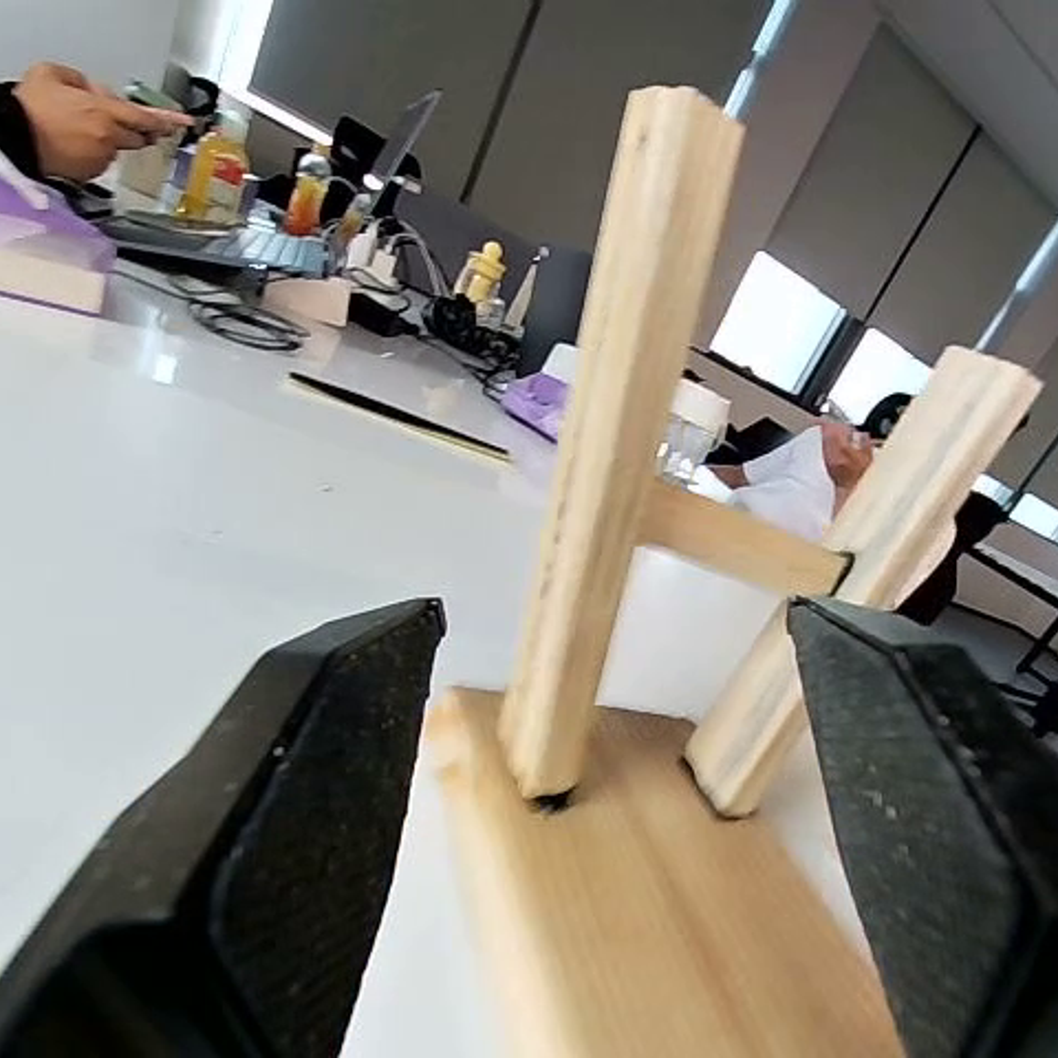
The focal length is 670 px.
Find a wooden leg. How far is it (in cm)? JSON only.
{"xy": [675, 164], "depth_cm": 15.9}
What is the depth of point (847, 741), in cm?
7.9
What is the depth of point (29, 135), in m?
0.622
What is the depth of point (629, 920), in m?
0.205
